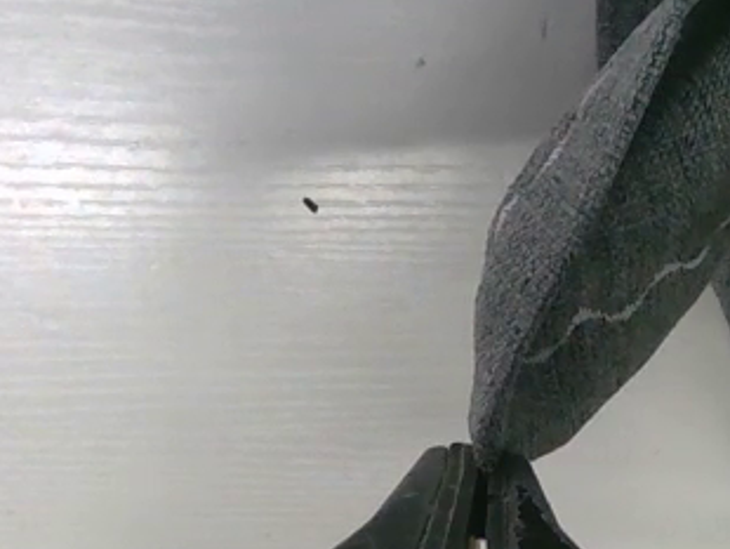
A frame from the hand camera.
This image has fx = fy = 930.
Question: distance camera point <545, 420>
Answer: approximately 152 mm

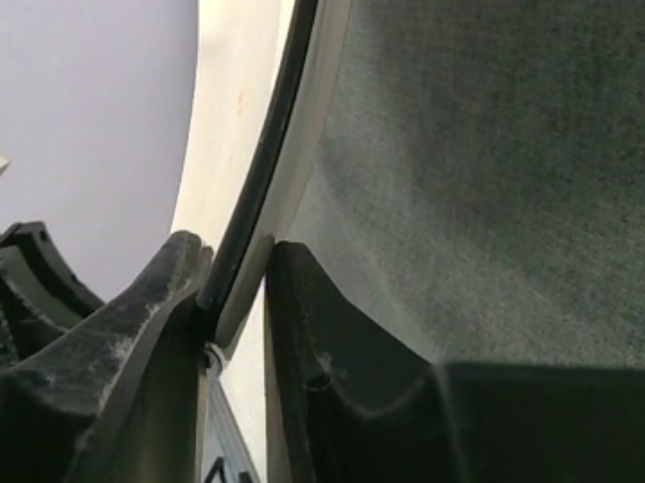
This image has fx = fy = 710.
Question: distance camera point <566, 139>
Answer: approximately 216 mm

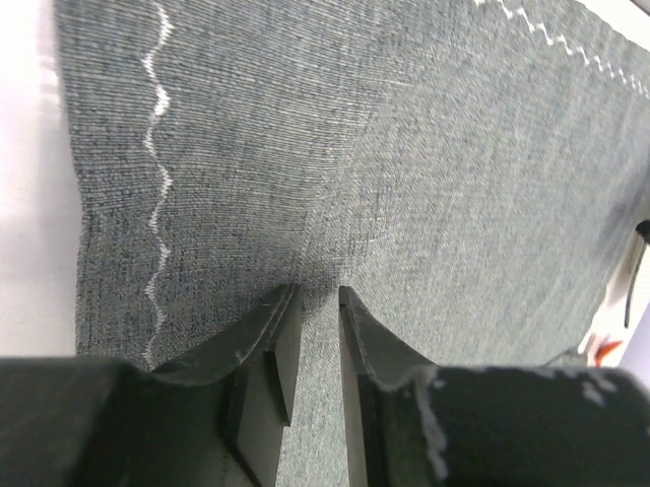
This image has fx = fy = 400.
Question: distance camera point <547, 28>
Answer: approximately 179 mm

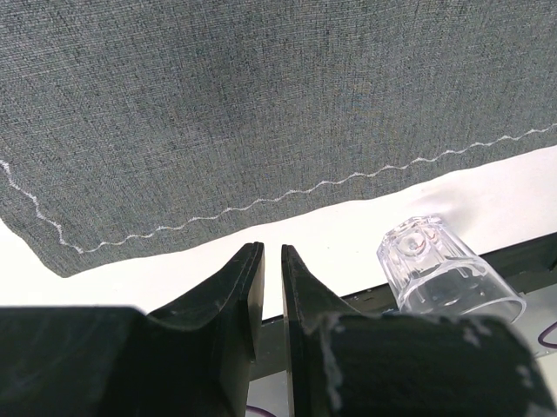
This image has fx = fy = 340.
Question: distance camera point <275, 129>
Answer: approximately 193 mm

